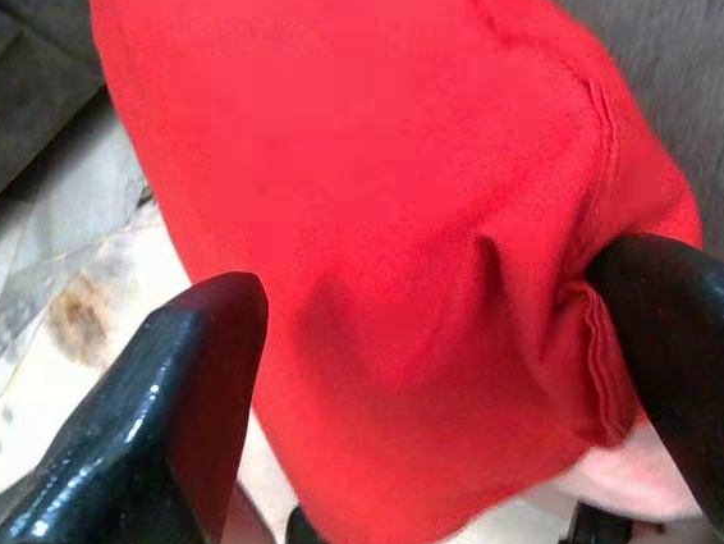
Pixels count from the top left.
What distance is the surface at (53, 225) from the camera at? Reply in plain English.
The camera's distance to the surface at (53, 225) comes out to 958 mm.
If I'm looking through this camera, how far away is the surface at (438, 123)? Reply in plain English.
The photo places the surface at (438, 123) at a depth of 101 mm.
What depth does the camera see the surface at (95, 152) at? Reply in plain English.
Seen from the camera, the surface at (95, 152) lies at a depth of 956 mm.
For the surface at (604, 164) and the surface at (349, 356), whose distance to the camera is larger? Reply in plain English.
Given the surface at (604, 164) and the surface at (349, 356), the farther one from the lens is the surface at (349, 356).
the depth at the surface at (371, 176)? Reply in plain English.
The estimated depth of the surface at (371, 176) from the camera is 109 mm.
what depth is the surface at (117, 181) at
Reply in plain English.
The z-distance from the camera to the surface at (117, 181) is 913 mm.
Give me the direct distance from the surface at (438, 123) to the surface at (604, 164). Reply in plain English.
The 3D distance between the surface at (438, 123) and the surface at (604, 164) comes to 33 mm.
